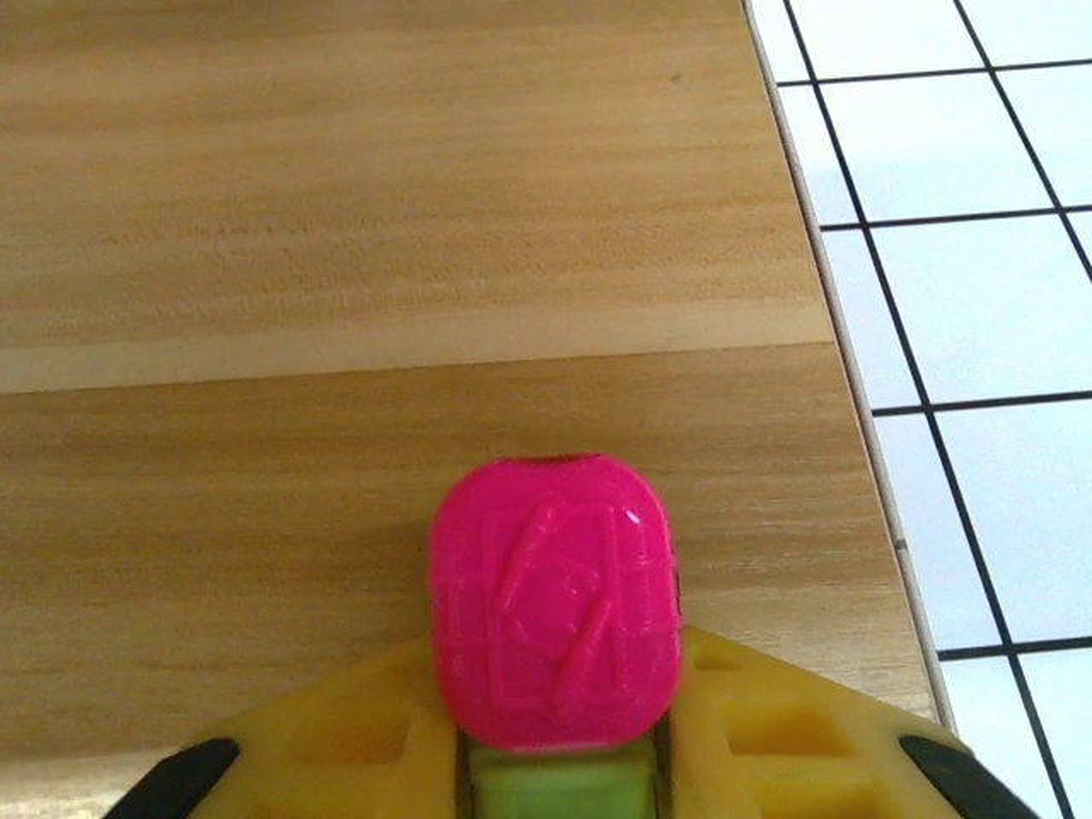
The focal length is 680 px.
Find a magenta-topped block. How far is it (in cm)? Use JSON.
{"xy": [550, 596], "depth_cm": 6.4}
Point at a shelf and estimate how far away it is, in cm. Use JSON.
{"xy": [343, 258], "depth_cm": 13.2}
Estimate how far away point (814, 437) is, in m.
0.12
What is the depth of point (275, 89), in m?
0.15
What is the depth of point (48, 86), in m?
0.15
